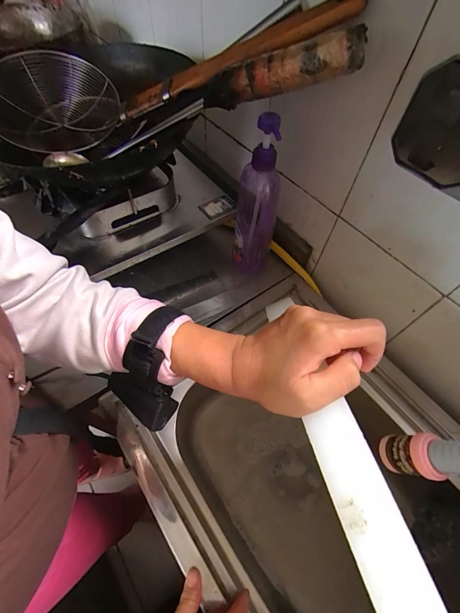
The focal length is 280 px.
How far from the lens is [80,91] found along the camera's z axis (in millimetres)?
479

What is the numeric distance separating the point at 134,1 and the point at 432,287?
32.22 inches

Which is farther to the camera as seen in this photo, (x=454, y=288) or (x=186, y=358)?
(x=454, y=288)

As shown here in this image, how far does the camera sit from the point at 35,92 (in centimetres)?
46.1

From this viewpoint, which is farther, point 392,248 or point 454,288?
point 392,248

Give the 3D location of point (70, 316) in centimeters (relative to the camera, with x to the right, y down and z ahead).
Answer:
(-14.0, 0.9, 24.9)

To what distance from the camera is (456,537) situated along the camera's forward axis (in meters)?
0.39

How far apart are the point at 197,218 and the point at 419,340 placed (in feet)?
1.44

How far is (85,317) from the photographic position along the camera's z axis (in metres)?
0.25

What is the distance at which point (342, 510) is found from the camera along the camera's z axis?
16.7 cm

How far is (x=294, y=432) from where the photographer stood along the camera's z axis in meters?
0.58

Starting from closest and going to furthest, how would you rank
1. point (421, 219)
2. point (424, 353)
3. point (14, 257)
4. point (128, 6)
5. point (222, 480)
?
point (14, 257), point (421, 219), point (424, 353), point (222, 480), point (128, 6)

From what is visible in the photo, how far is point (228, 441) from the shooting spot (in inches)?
22.62

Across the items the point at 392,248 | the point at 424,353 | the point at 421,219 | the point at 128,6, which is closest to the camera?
the point at 421,219

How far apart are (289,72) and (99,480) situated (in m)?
1.20

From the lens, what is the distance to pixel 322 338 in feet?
0.62

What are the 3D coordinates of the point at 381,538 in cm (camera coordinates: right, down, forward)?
(8.4, 12.9, 15.7)

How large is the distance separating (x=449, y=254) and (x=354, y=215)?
14.3cm

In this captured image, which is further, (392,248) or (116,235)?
(116,235)

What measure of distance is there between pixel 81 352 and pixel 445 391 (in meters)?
0.55

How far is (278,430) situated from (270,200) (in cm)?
45.2

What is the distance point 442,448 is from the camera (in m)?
0.27

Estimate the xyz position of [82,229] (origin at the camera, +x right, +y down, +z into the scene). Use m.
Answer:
(-0.247, -0.128, 0.472)
